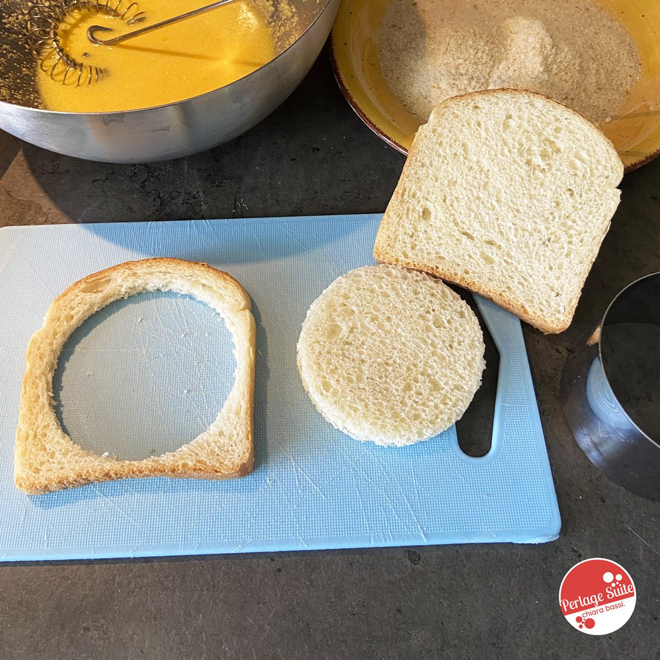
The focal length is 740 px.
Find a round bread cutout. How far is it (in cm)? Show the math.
Position in the image: (390, 355)
Edge pixels: (303, 327), (480, 382)
Size in the image = √((480 − 303)² + (382 − 327)²) = 185 px
True size ≈ 8.6 cm
Distance from the camera = focal length × true size / size in the image = 740 × 8.6 / 185 = 34.4 cm
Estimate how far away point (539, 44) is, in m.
0.39
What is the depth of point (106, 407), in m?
0.35
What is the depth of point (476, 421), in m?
0.35
